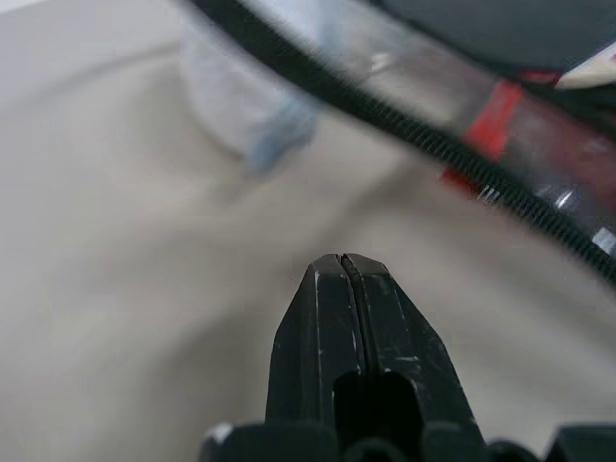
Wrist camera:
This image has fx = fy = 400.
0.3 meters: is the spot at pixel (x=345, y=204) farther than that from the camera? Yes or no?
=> no
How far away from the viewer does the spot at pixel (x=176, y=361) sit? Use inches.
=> About 4.3 inches.
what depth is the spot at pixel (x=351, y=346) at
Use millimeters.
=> Its depth is about 63 millimeters.
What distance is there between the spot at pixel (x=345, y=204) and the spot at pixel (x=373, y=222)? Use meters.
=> Approximately 0.013 meters.
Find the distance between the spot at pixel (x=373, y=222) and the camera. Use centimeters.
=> About 14.6 centimeters.
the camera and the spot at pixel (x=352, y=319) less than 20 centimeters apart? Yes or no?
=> yes
